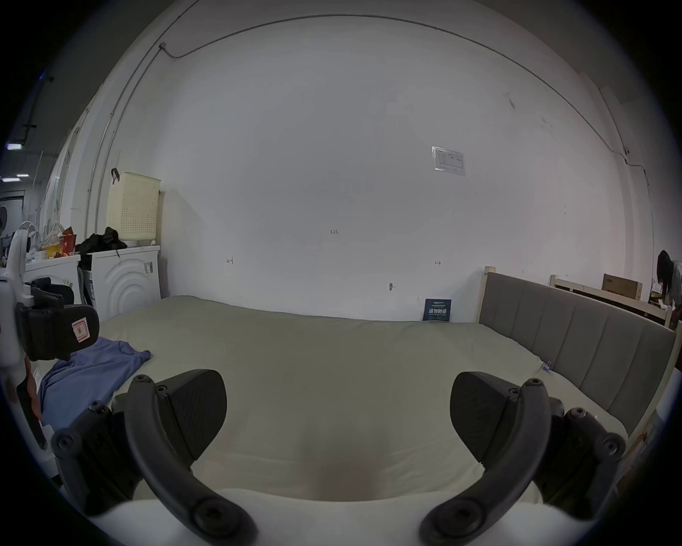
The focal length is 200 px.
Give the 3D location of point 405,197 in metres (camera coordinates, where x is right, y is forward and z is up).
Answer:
(0.363, 1.046, 0.429)

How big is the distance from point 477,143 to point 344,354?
1.493 metres

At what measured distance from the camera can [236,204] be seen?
108.3 cm

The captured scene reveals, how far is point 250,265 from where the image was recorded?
1128 mm

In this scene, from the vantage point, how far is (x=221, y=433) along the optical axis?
28.2 centimetres

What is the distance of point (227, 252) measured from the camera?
1.125 m

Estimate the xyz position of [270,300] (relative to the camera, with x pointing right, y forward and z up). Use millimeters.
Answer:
(-417, 1147, -157)

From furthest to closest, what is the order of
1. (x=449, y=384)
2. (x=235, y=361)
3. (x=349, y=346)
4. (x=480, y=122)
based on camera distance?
(x=480, y=122) > (x=349, y=346) > (x=235, y=361) > (x=449, y=384)

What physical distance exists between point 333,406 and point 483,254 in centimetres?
120.0

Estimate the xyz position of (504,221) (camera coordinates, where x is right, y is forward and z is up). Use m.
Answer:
(1.086, 1.029, 0.343)

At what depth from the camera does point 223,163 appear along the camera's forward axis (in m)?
1.045

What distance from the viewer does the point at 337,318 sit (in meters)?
1.086

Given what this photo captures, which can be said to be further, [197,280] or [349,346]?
[197,280]

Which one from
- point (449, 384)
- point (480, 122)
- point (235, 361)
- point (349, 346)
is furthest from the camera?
point (480, 122)

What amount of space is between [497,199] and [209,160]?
6.379 ft

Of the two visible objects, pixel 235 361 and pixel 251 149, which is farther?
pixel 251 149

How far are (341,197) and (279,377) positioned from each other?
3.001 ft

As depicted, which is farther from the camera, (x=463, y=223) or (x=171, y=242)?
(x=171, y=242)

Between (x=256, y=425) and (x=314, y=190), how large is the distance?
107.4 centimetres

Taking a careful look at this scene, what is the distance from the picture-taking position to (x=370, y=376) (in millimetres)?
565

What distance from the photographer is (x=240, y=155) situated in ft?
3.397

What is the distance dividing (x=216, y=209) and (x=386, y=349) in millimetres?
1251

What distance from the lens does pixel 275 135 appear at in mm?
1011
